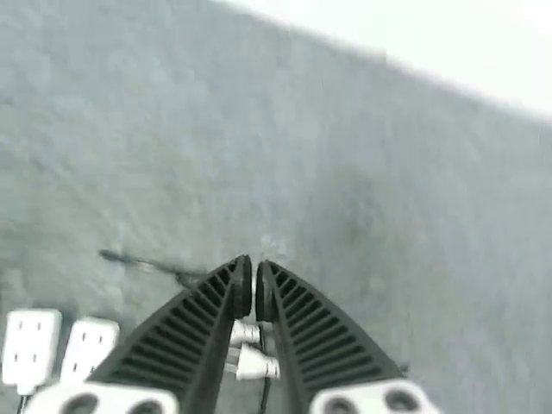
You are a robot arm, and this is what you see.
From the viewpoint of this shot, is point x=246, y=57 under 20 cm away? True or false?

false

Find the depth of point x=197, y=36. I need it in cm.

40.6 cm

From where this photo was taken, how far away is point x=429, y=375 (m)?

0.371 m

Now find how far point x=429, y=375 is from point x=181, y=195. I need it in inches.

11.3 in

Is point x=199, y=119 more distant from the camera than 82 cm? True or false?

false

